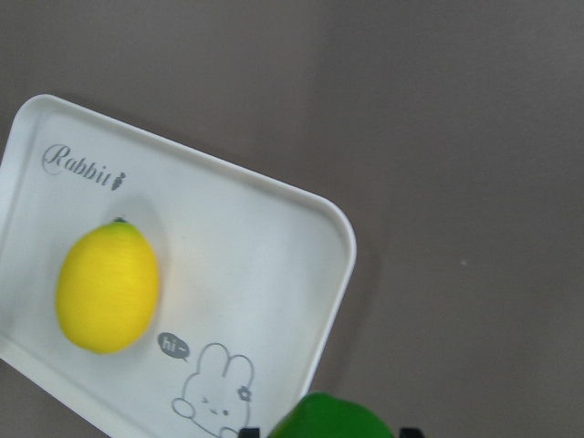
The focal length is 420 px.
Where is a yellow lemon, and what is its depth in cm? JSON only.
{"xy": [106, 298], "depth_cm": 27.7}
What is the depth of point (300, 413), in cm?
16.0
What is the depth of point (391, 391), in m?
0.258
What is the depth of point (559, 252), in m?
0.231
